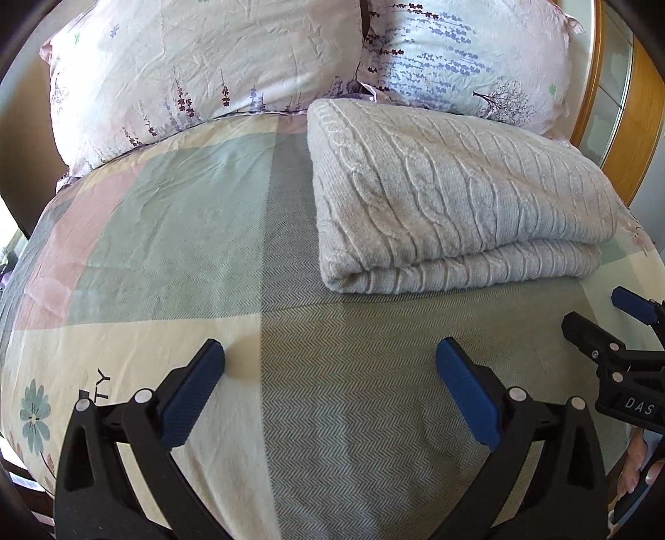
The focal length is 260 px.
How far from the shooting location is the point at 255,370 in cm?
9.7

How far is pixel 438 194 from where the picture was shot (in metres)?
0.109

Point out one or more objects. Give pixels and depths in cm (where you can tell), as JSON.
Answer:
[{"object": "beige cable-knit garment", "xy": [457, 200]}, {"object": "patchwork bedspread", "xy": [166, 233], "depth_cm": 14.8}]

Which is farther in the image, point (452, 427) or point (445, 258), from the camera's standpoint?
point (445, 258)

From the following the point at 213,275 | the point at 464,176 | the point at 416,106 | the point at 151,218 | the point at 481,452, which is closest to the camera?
the point at 481,452

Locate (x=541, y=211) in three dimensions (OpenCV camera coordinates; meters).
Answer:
(0.112, -0.033, 0.098)

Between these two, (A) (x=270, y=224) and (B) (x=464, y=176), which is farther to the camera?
(A) (x=270, y=224)

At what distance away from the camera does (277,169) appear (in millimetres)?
181

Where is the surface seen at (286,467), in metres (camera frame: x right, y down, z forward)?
(-0.016, 0.071, 0.073)

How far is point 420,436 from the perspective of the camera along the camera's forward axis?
8.1 cm

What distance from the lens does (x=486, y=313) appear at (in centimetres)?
11.6

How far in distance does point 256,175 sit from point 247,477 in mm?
187

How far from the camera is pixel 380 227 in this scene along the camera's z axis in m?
0.108

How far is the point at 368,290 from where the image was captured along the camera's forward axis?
0.386ft

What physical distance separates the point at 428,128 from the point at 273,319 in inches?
5.53

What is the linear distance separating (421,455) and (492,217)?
11.2 centimetres

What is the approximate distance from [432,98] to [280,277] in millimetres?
346

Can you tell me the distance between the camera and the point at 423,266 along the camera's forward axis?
0.118m
